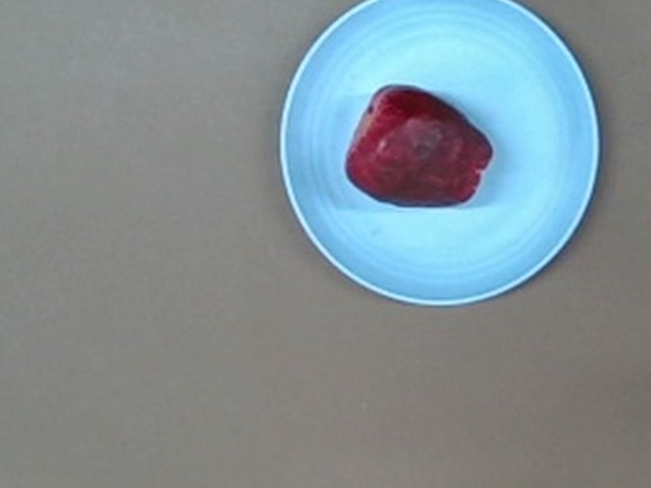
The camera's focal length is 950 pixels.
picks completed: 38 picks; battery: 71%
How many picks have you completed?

I have completed 38 picks.

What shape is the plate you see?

The plate is round.

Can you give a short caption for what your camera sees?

Red apple on a light blue plate

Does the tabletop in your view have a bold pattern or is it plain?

The tabletop is plain, with no bold pattern on it.

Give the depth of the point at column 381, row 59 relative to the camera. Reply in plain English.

Maybe 608 mm.

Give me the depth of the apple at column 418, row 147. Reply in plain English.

Depth: 551 mm.

